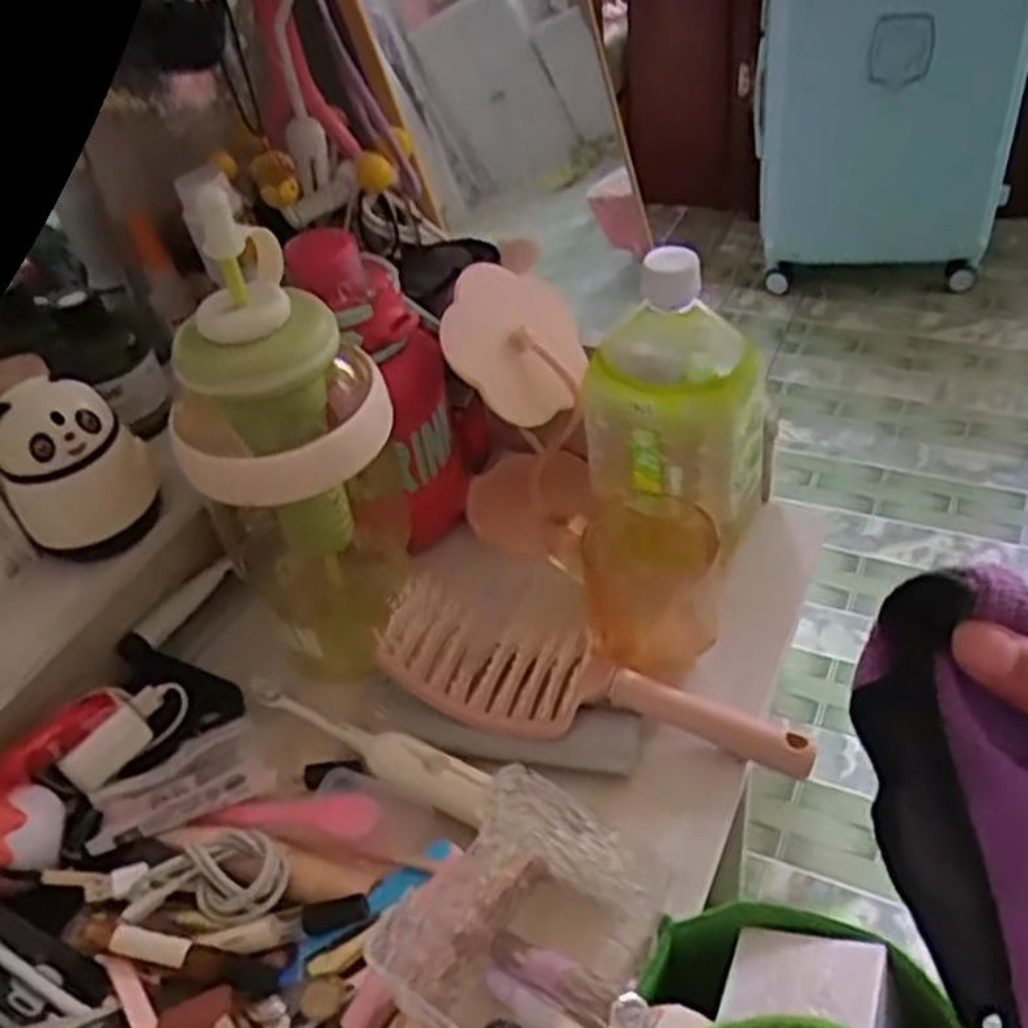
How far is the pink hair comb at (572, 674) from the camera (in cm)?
52.1
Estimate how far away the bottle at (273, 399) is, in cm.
50.6
